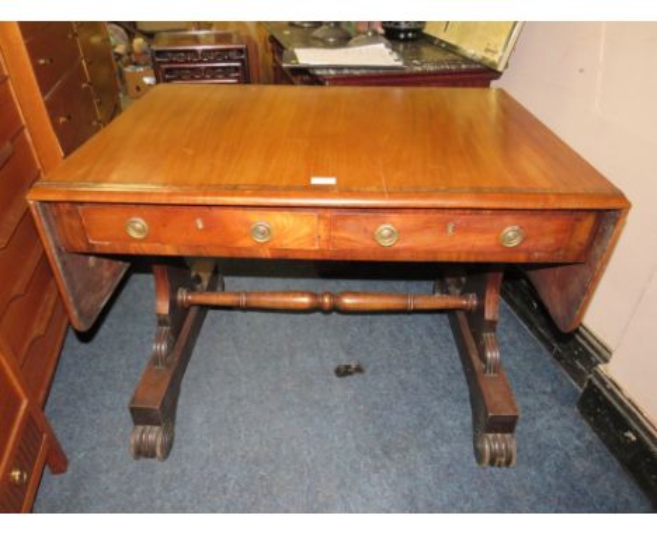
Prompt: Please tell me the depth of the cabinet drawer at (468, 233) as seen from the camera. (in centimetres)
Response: 108.5

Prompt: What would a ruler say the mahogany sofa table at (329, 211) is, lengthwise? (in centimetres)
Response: 97.2

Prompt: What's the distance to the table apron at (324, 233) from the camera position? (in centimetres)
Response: 108.4

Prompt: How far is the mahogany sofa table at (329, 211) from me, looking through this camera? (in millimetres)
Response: 1061

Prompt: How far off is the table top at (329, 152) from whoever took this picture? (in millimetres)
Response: 1144

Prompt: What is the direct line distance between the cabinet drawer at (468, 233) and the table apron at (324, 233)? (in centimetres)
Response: 23.1

